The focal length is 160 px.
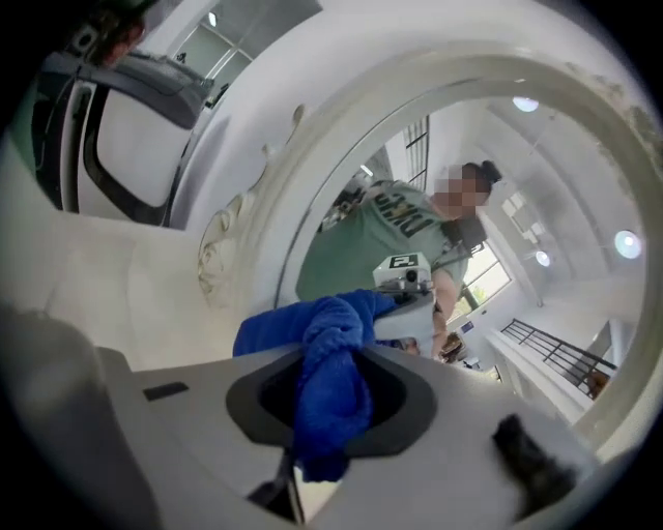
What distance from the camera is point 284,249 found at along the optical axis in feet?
0.519

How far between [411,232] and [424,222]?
2.69 inches

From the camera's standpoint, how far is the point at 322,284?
588 millimetres

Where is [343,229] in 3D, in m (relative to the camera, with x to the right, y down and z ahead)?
(0.035, -0.131, 0.586)

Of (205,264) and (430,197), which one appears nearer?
(205,264)

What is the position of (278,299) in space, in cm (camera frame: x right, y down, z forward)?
(-6.7, 4.3, 17.8)

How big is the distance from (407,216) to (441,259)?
20.0 cm

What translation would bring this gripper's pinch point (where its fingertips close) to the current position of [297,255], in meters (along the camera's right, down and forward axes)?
(-0.034, -0.063, 0.066)

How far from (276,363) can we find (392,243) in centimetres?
52.9

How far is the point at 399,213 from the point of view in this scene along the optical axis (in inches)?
21.55

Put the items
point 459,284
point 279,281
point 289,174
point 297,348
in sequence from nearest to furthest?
point 297,348, point 289,174, point 279,281, point 459,284

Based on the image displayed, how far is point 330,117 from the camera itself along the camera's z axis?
11.1 centimetres

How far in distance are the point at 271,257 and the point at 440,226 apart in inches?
23.38

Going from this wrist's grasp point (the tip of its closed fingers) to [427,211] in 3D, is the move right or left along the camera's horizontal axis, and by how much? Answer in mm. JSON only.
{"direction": "right", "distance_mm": 364}

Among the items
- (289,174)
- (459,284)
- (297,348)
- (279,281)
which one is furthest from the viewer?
(459,284)

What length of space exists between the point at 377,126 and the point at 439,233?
20.26 inches

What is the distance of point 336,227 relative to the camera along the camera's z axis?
605mm

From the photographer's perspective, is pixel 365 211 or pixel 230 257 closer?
pixel 230 257

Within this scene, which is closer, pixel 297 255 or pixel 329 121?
pixel 329 121

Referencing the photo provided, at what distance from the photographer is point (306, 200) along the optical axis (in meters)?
0.146

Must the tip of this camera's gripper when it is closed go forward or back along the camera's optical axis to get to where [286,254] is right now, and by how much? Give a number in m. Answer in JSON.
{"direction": "forward", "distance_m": 0.056}

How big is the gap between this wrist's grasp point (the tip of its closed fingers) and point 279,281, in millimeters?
89

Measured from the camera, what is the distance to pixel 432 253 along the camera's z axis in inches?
20.15

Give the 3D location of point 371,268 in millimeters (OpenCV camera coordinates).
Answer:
(130, 17, 541)

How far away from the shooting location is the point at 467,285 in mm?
4771

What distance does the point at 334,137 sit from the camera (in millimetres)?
120

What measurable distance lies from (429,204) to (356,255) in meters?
0.361
